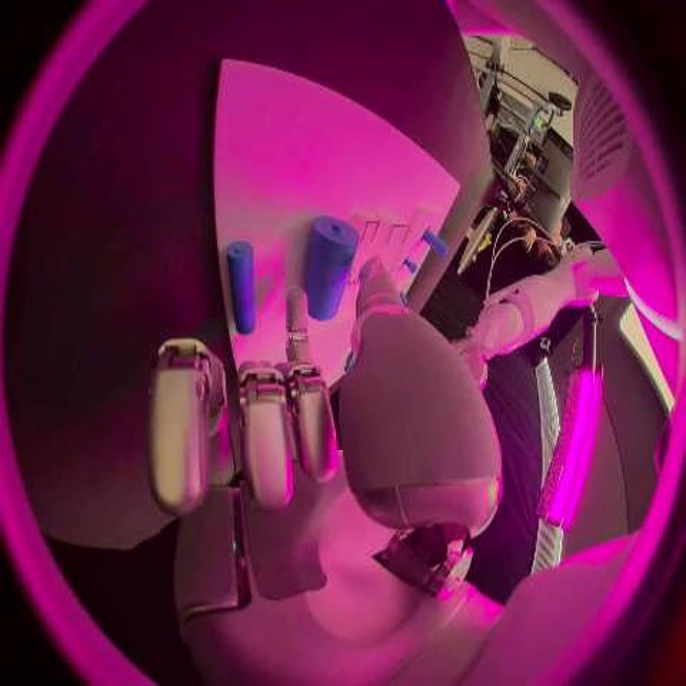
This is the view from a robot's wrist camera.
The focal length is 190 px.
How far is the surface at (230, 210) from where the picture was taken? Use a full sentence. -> The camera is separated from the surface at (230, 210) by 8.1 centimeters.
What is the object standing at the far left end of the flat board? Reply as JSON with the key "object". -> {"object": "thin blue cylinder"}
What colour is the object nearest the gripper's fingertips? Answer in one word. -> Blue
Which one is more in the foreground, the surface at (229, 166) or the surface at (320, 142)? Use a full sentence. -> In the depth comparison of the surface at (229, 166) and the surface at (320, 142), the closer one is the surface at (229, 166).
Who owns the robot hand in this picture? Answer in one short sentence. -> I can't tell from the photo who owns the robot hand.
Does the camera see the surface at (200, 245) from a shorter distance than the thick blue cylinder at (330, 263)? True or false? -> true
